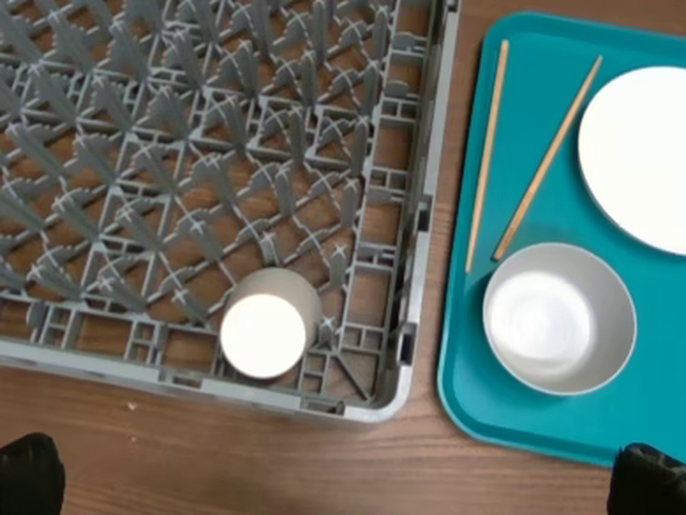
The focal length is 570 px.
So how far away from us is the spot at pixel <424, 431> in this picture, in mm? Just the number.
465
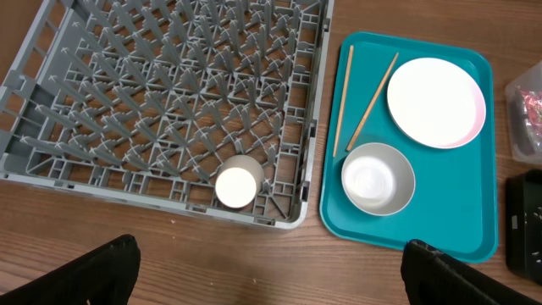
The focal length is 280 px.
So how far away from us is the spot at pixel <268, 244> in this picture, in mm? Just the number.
459
